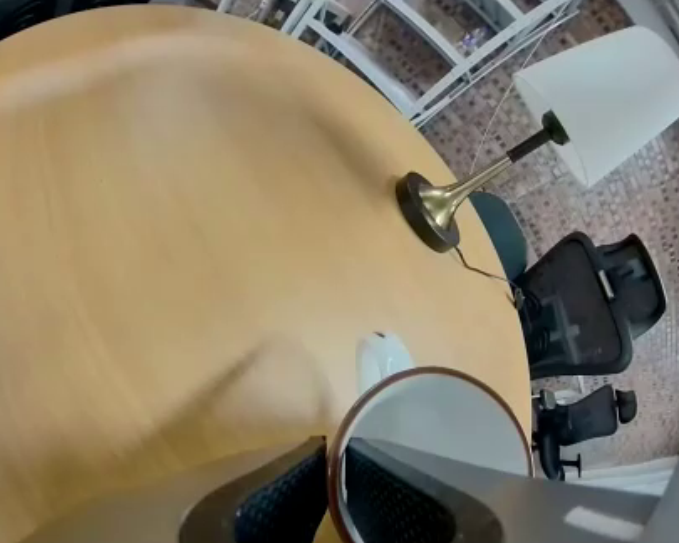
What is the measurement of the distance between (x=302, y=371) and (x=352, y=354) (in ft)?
0.154

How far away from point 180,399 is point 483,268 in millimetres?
544

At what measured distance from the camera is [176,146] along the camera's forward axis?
0.572 ft

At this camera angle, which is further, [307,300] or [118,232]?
[307,300]

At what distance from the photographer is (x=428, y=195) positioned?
0.348m

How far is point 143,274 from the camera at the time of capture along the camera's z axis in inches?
4.85

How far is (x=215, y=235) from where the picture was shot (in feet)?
0.533

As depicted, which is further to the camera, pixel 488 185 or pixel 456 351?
pixel 488 185

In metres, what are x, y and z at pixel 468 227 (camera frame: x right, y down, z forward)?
(0.288, -0.106, 0.543)

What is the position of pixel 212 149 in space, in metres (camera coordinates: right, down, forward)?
(-0.104, -0.105, 0.194)

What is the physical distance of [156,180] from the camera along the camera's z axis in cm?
15.3

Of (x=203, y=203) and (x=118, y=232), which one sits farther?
(x=203, y=203)

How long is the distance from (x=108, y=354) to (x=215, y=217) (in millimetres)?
111

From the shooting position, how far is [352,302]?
0.211 meters

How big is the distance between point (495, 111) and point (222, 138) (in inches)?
87.78

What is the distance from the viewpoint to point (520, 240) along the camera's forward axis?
955mm

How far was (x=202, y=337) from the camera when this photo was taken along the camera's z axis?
0.128m

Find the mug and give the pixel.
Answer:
[451, 438]
